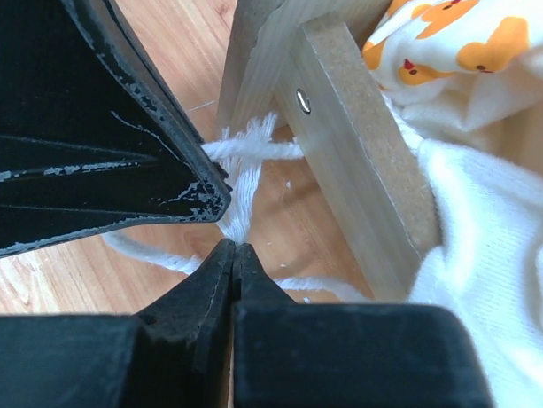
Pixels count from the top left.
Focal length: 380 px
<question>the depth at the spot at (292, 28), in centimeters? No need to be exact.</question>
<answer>11 centimeters</answer>
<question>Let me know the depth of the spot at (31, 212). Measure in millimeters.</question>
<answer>90 millimeters</answer>
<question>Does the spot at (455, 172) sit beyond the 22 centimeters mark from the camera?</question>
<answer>No</answer>
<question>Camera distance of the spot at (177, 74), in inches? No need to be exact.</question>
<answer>9 inches</answer>
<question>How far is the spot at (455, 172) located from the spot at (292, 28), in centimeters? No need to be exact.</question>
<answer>6 centimeters</answer>
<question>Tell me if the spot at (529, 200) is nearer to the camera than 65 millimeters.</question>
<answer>No</answer>
